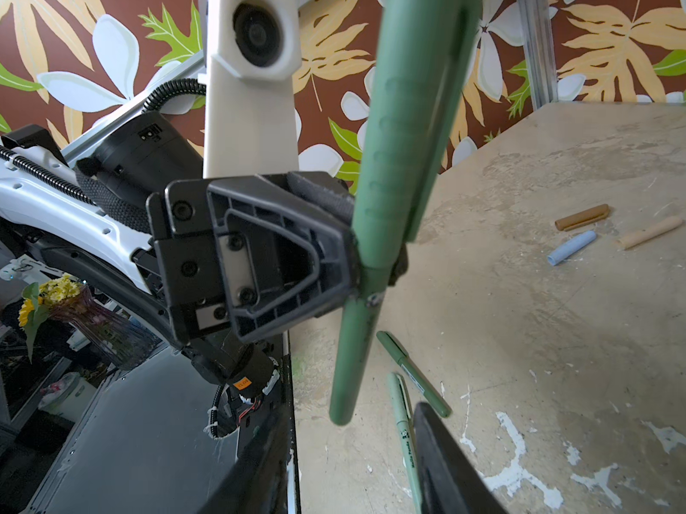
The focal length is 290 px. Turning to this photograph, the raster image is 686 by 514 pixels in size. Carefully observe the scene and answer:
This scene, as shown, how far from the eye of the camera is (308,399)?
0.401 meters

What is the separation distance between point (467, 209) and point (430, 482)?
19.42 inches

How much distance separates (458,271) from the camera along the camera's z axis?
16.59 inches

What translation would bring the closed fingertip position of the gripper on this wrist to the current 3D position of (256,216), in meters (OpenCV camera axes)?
(-0.031, -0.063, 0.008)

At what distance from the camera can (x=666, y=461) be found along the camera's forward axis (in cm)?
19.8

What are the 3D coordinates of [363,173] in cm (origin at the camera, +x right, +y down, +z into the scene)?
(0.5, -1.7, 6.3)

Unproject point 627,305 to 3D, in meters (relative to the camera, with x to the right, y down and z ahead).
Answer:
(0.277, 0.044, 0.277)

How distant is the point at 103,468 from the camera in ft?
1.722

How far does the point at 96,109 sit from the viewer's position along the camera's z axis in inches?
19.83

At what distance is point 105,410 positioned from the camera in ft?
2.224

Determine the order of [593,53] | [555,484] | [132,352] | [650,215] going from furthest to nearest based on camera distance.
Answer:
[132,352] > [593,53] > [650,215] > [555,484]

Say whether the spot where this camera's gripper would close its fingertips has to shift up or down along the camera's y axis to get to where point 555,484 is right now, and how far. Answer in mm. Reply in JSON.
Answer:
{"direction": "down", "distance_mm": 113}

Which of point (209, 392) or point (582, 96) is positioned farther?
point (582, 96)

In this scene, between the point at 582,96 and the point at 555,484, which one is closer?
the point at 555,484

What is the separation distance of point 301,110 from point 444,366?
0.505m

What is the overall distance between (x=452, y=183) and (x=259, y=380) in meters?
0.501

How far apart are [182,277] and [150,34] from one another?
553 millimetres

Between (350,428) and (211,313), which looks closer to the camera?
(211,313)

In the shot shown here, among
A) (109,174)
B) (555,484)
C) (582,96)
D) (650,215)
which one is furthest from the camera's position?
(582,96)

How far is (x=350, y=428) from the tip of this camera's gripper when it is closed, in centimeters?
28.1

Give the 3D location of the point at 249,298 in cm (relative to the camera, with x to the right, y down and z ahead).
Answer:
(-3.9, 1.6, 12.2)

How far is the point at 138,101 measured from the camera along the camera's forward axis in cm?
50.3

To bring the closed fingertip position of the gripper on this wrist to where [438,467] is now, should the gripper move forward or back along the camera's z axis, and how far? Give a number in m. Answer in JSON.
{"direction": "back", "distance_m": 0.021}

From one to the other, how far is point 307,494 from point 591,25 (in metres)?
0.827

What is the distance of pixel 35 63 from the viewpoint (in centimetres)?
46.4

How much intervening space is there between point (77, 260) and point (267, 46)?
34.1 centimetres

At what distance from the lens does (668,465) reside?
197 millimetres
